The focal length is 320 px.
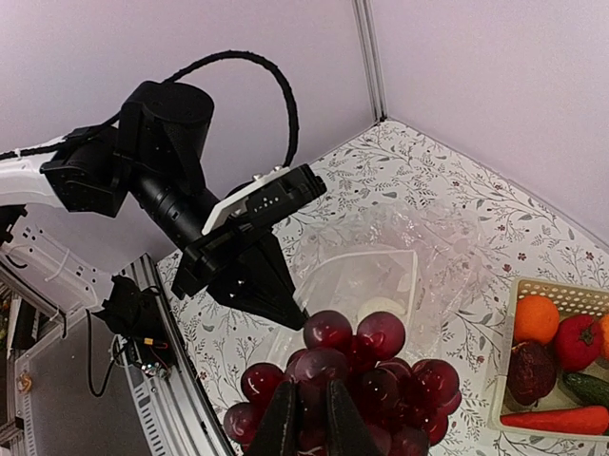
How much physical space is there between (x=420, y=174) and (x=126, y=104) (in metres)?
0.60

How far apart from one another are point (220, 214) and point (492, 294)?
0.44m

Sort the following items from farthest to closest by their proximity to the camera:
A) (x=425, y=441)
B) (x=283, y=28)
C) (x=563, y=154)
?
(x=283, y=28) → (x=563, y=154) → (x=425, y=441)

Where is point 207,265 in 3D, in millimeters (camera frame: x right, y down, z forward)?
(-69, 27, 219)

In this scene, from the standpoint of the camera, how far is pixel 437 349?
42.7 centimetres

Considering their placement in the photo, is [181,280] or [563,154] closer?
[181,280]

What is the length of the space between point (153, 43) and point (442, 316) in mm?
678

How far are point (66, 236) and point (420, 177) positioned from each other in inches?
30.96

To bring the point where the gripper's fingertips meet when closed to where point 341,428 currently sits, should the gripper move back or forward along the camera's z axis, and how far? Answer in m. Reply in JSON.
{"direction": "back", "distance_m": 0.029}

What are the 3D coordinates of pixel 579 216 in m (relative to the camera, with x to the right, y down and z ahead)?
(0.535, -0.020, 0.479)

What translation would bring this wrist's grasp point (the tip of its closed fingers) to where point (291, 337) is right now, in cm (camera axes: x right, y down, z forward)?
(-2.4, 12.7, 40.7)

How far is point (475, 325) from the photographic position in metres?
0.43

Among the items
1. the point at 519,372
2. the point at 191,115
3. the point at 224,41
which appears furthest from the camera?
the point at 224,41

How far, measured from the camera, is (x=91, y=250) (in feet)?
2.08

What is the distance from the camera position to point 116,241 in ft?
2.17

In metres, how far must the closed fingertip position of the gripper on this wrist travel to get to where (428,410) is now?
0.06

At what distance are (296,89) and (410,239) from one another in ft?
1.39

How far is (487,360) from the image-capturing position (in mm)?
391

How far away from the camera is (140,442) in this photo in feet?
1.37

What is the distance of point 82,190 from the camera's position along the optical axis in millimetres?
238

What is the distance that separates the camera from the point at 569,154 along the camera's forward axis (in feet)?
1.44

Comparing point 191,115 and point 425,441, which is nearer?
point 425,441

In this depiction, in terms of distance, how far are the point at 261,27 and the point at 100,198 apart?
20.25 inches

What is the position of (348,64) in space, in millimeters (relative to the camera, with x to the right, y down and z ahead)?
(108, -409, 744)

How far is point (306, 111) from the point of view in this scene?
2.479 feet

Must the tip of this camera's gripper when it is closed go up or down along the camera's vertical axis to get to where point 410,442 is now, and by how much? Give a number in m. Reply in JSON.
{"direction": "down", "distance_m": 0.031}

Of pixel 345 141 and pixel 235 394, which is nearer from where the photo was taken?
pixel 235 394
